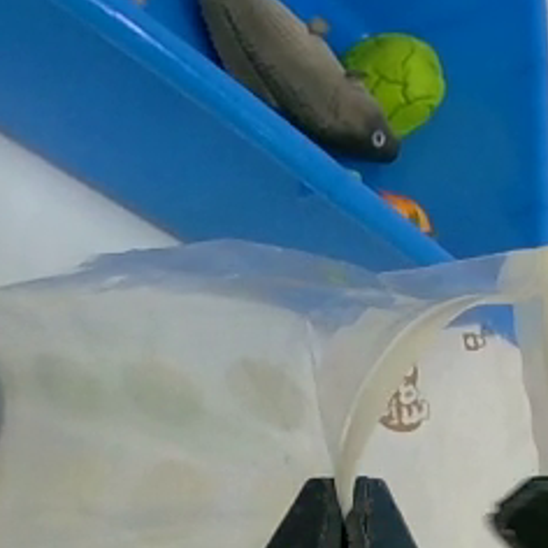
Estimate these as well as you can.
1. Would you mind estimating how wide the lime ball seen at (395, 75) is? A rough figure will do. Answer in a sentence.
For the lime ball seen at (395, 75), the width is 5 centimetres.
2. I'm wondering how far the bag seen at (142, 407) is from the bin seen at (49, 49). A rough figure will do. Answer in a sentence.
The bin seen at (49, 49) and the bag seen at (142, 407) sit about 14 centimetres from each other.
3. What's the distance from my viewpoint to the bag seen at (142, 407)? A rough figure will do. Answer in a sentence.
Seen from the camera, the bag seen at (142, 407) lies at a depth of 37 centimetres.
